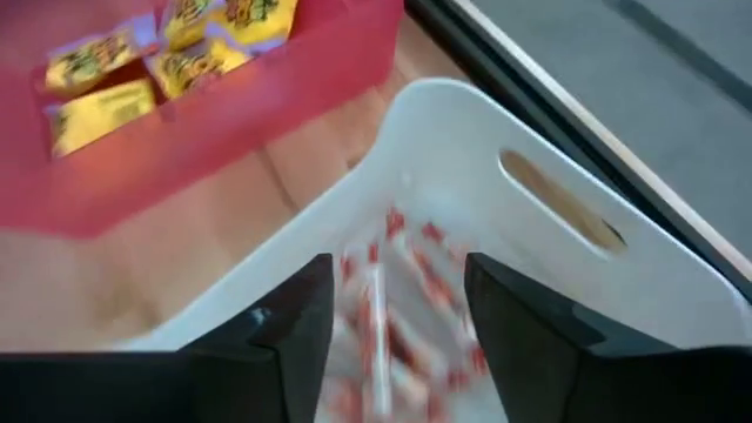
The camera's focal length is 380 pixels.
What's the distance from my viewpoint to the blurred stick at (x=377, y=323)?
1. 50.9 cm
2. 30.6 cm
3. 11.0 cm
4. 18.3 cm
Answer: 4
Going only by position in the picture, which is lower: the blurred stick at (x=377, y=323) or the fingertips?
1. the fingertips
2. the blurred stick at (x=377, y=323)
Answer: 2
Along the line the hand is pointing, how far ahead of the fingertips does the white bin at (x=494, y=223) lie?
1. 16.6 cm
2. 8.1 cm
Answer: 2
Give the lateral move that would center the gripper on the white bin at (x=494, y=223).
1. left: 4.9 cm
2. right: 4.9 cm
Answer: 2
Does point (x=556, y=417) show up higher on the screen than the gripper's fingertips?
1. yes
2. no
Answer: 2
